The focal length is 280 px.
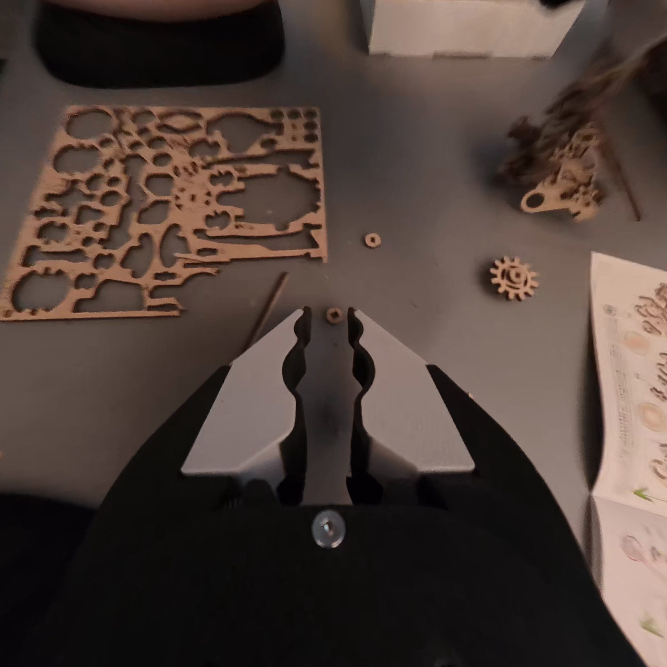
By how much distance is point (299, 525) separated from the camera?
0.051 meters

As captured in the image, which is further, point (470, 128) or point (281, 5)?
point (281, 5)

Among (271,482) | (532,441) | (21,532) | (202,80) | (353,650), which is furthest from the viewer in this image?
(202,80)

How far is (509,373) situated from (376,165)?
16.7 centimetres

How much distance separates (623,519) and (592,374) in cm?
7.3

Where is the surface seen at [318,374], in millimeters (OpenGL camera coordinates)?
(-8, -23, -156)

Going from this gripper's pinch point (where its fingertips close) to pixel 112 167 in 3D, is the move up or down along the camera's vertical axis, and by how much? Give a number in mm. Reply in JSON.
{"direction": "up", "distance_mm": 100}

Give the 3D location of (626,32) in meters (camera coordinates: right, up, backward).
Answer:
(0.088, 0.090, -0.084)

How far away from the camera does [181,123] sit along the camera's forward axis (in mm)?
201

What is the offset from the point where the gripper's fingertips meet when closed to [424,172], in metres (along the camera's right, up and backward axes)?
(0.068, 0.104, -0.051)

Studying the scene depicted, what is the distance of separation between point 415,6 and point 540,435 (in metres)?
0.315

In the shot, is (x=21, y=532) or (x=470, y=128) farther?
(x=470, y=128)

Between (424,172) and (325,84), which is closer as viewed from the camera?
(424,172)

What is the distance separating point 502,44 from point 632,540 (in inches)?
14.31

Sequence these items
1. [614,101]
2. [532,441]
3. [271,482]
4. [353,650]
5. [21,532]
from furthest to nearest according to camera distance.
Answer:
[614,101]
[532,441]
[21,532]
[271,482]
[353,650]

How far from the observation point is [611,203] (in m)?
0.204

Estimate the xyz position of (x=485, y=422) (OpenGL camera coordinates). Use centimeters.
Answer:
(4.0, -2.4, -7.5)

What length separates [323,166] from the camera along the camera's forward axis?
0.200 metres

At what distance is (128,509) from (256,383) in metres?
0.041

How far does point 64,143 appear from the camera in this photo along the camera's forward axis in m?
0.190

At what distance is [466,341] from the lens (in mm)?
167

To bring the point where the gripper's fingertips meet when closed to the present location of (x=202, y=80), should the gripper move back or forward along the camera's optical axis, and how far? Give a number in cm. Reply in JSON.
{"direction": "forward", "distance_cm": 6.2}

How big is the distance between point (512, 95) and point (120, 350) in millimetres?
347

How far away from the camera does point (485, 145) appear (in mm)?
215

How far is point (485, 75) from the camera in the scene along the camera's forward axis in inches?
9.43

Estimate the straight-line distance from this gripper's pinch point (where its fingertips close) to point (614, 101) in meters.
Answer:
0.313

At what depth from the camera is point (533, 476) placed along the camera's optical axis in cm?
6.2
